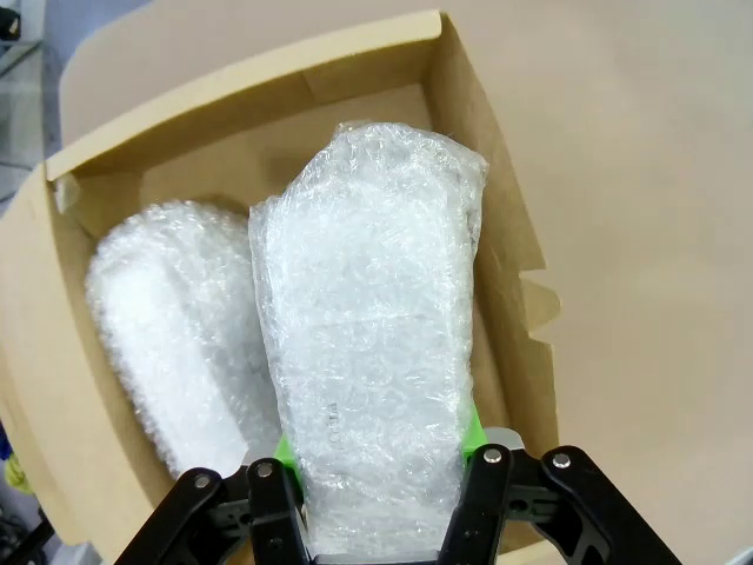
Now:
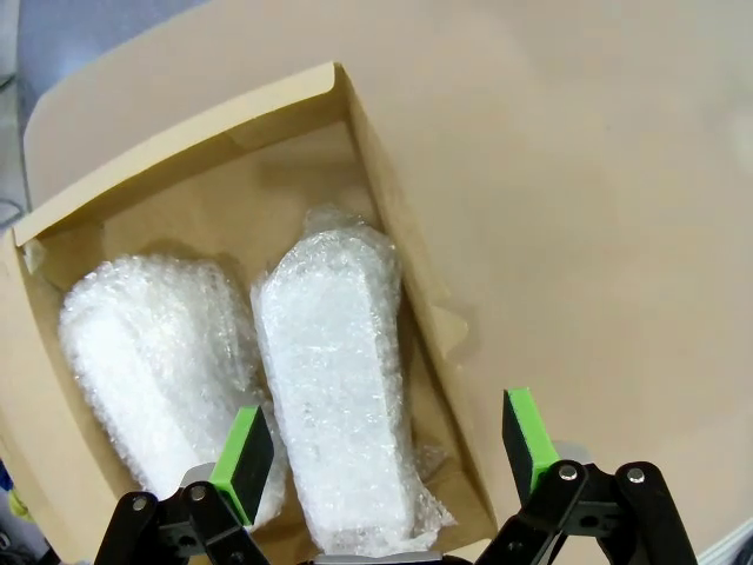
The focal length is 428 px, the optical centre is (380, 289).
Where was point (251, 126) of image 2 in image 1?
[342, 65]
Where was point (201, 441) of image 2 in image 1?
[248, 417]
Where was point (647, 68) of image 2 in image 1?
[709, 71]
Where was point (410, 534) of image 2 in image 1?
hidden
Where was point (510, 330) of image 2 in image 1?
[573, 318]
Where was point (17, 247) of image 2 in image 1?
[47, 182]
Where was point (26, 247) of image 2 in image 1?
[58, 183]
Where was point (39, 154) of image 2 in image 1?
[75, 99]
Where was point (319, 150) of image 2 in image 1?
[392, 112]
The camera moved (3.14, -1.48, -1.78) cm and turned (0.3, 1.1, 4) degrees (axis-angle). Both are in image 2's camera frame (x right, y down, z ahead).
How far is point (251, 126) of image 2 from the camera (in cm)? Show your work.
Same point in image 1: (342, 65)
Lens distortion: too large to triangulate
Depth by eye ~ 16.6 cm
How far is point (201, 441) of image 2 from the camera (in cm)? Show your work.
Same point in image 1: (248, 417)
Lens distortion: too large to triangulate
Depth by eye ~ 18.3 cm
